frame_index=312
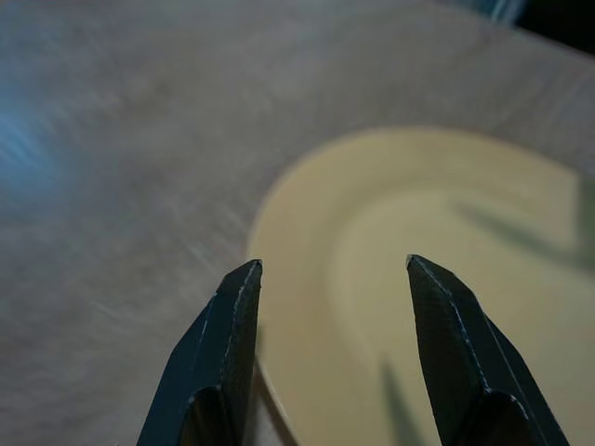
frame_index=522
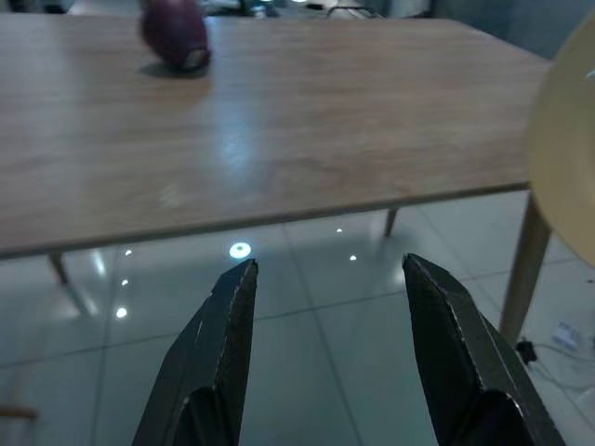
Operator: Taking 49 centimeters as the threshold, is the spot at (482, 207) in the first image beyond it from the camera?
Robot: no
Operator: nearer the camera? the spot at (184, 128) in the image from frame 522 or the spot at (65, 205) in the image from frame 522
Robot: the spot at (65, 205) in the image from frame 522
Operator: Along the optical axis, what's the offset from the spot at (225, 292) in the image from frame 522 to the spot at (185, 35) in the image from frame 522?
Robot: 32.0 centimeters
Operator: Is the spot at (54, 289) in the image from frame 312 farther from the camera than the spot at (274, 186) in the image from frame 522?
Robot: no
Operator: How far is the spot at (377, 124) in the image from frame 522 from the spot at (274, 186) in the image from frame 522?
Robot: 14.5 centimeters
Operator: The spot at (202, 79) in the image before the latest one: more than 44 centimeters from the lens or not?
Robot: no
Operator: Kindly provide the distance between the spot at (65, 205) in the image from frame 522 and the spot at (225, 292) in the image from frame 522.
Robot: 20.6 centimeters
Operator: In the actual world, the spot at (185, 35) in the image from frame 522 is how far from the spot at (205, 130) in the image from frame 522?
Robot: 14.9 centimeters
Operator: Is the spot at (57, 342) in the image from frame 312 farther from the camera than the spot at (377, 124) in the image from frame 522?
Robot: no
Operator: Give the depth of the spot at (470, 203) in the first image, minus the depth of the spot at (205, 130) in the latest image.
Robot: -11.3 centimeters
